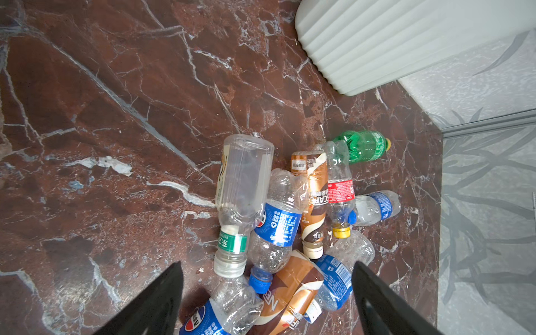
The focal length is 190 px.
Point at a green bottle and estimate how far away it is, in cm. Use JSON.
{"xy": [367, 143], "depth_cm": 35.7}
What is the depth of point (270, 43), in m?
0.33
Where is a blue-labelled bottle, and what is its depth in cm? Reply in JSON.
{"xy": [272, 236], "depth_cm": 24.0}
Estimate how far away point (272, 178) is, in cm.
25.1
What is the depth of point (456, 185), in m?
0.68
